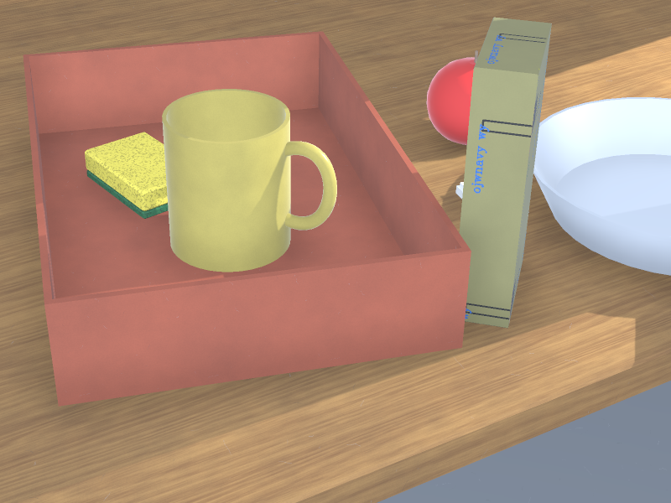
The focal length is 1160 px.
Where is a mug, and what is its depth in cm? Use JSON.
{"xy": [235, 179], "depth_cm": 79.3}
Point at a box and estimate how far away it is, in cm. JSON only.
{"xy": [501, 163], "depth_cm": 72.2}
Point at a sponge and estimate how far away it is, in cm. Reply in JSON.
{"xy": [132, 173], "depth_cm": 90.5}
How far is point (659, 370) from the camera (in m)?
0.77
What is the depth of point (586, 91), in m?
1.12
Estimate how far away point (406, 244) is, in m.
0.85
